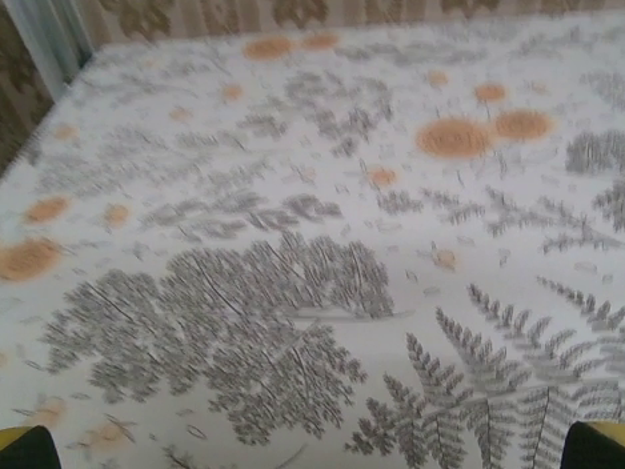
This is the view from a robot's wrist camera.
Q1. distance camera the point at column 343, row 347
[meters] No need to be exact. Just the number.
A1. 0.21

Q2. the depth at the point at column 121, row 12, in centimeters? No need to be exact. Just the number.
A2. 46

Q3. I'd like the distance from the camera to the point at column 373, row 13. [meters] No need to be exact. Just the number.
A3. 0.45

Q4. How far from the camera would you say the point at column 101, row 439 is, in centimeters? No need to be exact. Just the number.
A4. 19

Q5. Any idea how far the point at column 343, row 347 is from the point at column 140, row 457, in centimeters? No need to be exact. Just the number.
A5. 9

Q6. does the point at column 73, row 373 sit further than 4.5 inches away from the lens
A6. Yes.

